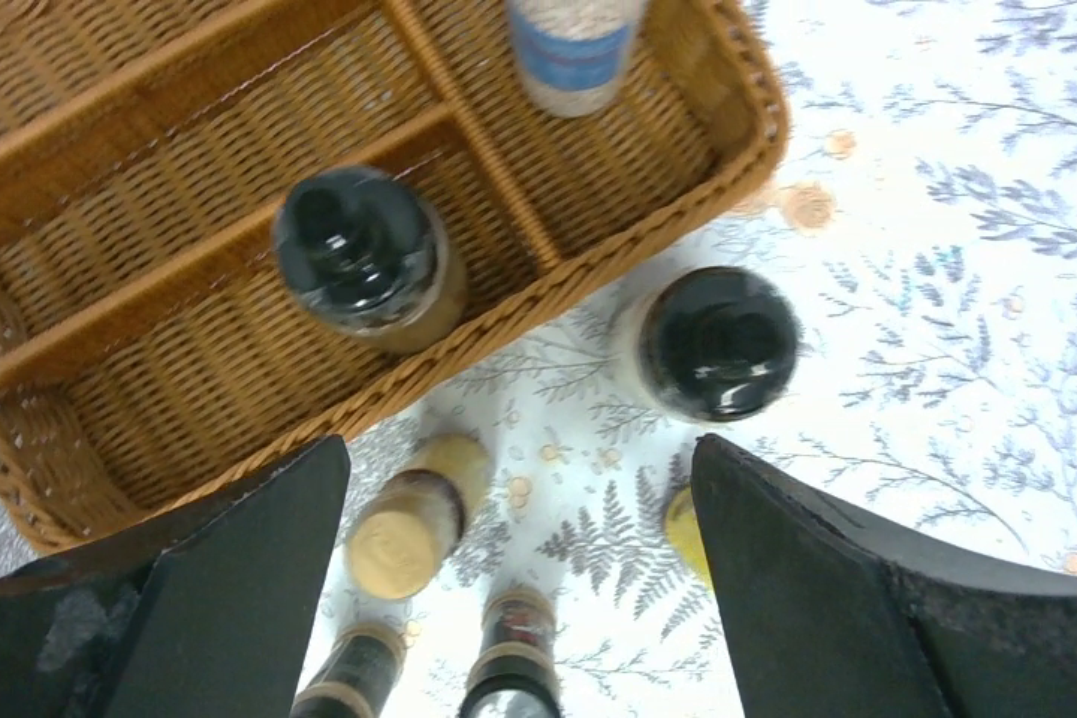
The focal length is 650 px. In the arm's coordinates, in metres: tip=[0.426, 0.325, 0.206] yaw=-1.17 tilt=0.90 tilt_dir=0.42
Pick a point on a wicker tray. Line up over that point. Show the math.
Wicker tray: pixel (105, 127)
Where the gripper would land: (529, 409)
Gap right in the picture ≈ -0.203 m
Gap up in the picture ≈ 0.139 m
Picture right, in the arm's axes = (cos(yaw), sin(yaw)) = (cos(-1.17), sin(-1.17)) = (0.390, -0.921)
Picture up, in the arm's axes = (-sin(yaw), cos(yaw)) = (0.921, 0.390)
Move = gap right · picture right + gap up · picture up = -0.203 · (0.390, -0.921) + 0.139 · (0.921, 0.390) = (0.049, 0.241) m
Target = tip + move = (0.426, 0.325) + (0.049, 0.241) = (0.475, 0.566) m
Distance to move = √(0.049² + 0.241²) = 0.246 m
Lined up already (within 0.02 m)? 0.246 ≥ 0.02, so no
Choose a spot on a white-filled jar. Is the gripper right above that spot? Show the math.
White-filled jar: pixel (572, 36)
Where the gripper would land: (529, 409)
Gap right in the picture ≈ 0.019 m
Gap up in the picture ≈ 0.147 m
Picture right, in the arm's axes = (cos(yaw), sin(yaw)) = (cos(-1.17), sin(-1.17)) = (0.390, -0.921)
Picture up, in the arm's axes = (-sin(yaw), cos(yaw)) = (0.921, 0.390)
Move = gap right · picture right + gap up · picture up = 0.019 · (0.390, -0.921) + 0.147 · (0.921, 0.390) = (0.143, 0.040) m
Target = tip + move = (0.426, 0.325) + (0.143, 0.040) = (0.569, 0.365) m
Distance to move = √(0.143² + 0.040²) = 0.148 m
Lined up (within 0.02 m)? 0.148 ≥ 0.02, so no
